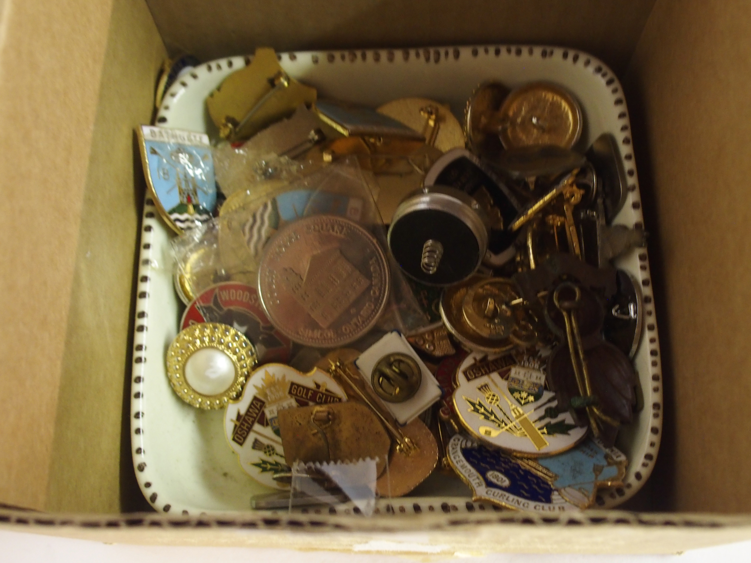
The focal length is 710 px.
how wide the white ceramic tray near (x=363, y=79) is? In mm, please. 146 mm.
How long is the oshawa golf club badge near (x=512, y=406), as best you can tell? In mm, please. 31 mm.
The clear plastic bag near (x=276, y=213) is how far from the white ceramic tray near (x=363, y=79)? In mm, please. 43 mm.
